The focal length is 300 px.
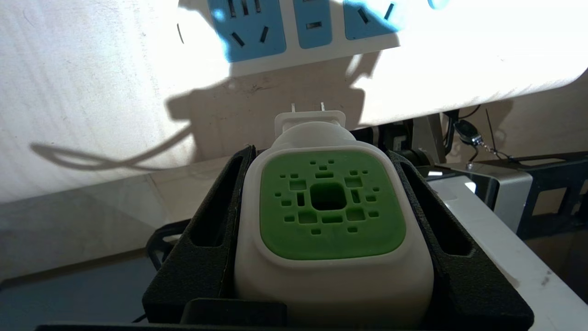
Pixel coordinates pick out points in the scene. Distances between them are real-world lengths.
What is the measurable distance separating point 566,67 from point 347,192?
0.24m

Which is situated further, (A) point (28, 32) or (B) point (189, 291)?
(A) point (28, 32)

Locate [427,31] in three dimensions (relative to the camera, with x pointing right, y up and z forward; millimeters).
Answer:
(75, 77, 167)

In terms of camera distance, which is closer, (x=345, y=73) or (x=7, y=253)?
(x=345, y=73)

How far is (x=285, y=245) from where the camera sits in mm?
71

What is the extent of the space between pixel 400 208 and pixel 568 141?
1478 millimetres

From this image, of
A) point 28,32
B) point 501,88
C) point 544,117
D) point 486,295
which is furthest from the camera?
point 544,117

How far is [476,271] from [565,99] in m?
1.35

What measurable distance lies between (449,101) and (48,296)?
4.978 ft

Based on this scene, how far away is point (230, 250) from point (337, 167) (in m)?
0.04

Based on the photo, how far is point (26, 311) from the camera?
1106 mm

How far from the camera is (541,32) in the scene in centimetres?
19.7

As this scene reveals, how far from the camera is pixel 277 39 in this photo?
0.522ft

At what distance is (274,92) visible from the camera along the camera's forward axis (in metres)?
0.20

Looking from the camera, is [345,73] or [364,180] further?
[345,73]

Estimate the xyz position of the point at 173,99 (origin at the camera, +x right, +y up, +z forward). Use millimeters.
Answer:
(-80, 46, 196)

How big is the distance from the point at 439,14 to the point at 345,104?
0.251ft

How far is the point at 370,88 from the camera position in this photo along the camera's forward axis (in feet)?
0.68

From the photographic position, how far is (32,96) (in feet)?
0.61

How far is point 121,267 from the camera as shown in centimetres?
119.8

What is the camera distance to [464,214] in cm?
37.2

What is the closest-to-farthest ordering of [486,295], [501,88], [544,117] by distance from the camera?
[486,295] → [501,88] → [544,117]

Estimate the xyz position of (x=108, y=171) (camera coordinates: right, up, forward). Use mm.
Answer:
(-137, -2, 218)
